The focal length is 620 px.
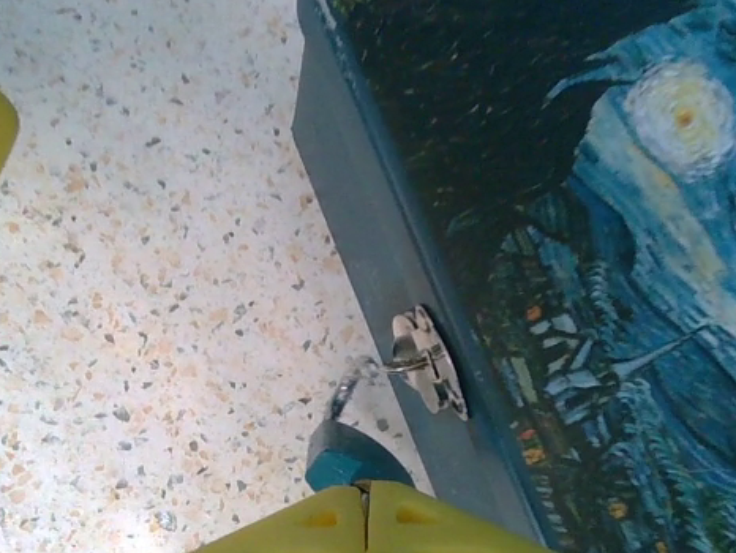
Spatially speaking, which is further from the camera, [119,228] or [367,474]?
[119,228]

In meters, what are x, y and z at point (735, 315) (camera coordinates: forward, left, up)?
(0.115, -0.068, -0.007)

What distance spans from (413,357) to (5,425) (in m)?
0.109

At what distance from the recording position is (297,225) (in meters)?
0.181

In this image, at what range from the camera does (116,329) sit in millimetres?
166

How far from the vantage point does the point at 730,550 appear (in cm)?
10.6

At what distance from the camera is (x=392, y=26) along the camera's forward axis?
115mm

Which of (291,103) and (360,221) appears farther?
(291,103)

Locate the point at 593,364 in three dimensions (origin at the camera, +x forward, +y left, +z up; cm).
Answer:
(10.8, -3.9, -1.5)

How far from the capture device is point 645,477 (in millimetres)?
106

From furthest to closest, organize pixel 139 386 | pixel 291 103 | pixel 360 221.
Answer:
pixel 291 103 → pixel 139 386 → pixel 360 221

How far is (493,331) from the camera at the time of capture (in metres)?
0.106

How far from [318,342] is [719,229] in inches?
4.06

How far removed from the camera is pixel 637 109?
4.74 inches

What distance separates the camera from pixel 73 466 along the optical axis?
0.517 ft

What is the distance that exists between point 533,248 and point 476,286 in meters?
0.013

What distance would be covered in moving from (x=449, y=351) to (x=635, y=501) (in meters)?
0.040

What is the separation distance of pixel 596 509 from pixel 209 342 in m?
0.108

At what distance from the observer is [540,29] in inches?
4.73

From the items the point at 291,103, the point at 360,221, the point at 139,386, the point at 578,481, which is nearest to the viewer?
the point at 578,481

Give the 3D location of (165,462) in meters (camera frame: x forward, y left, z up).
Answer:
(0.162, 0.054, -0.049)

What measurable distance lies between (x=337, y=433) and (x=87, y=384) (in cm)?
7.8
